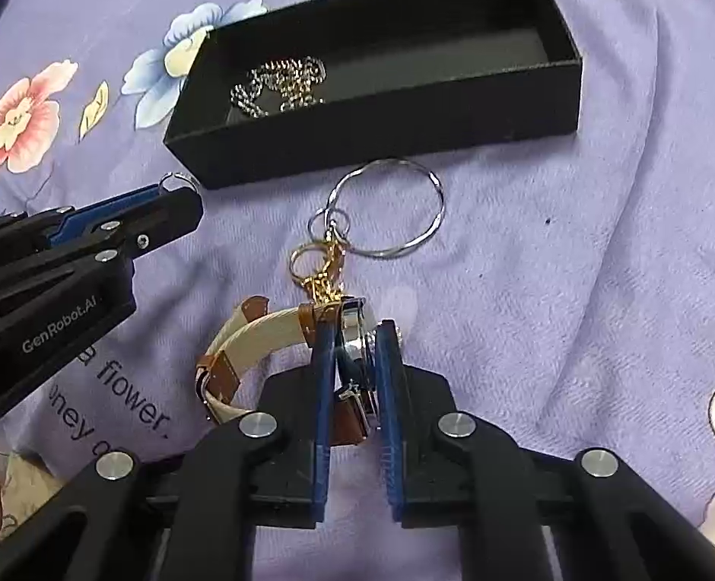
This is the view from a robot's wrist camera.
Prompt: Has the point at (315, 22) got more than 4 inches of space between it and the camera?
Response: Yes

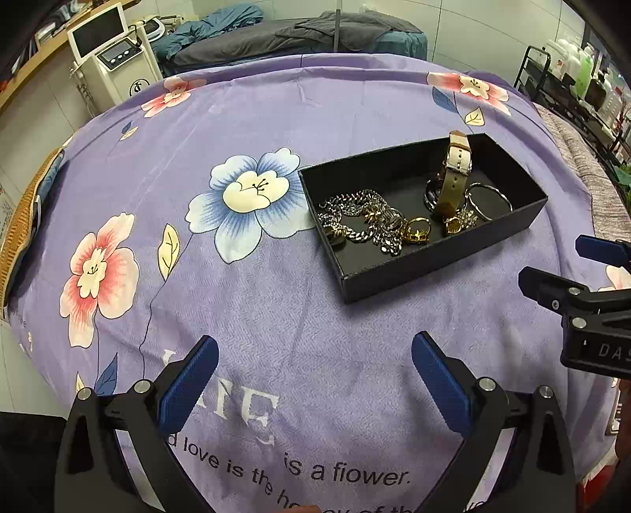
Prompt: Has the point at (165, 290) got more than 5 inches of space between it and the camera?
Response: Yes

